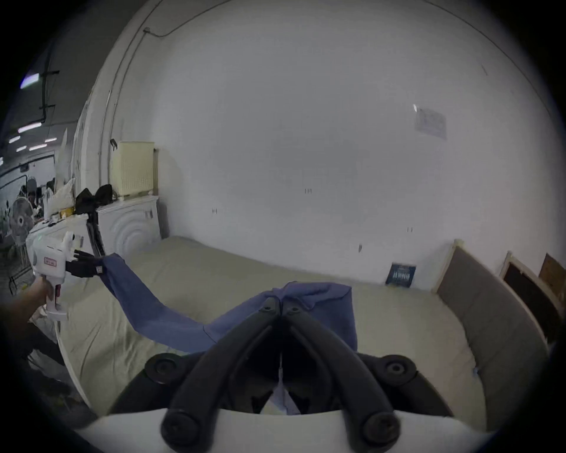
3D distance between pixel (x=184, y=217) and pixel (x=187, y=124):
75.7 cm
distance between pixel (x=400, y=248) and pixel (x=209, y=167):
131.6 cm
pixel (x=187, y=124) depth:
101.7 cm
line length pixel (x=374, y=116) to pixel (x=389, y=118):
9.0 cm
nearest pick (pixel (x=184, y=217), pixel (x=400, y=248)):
Pixel (x=400, y=248)
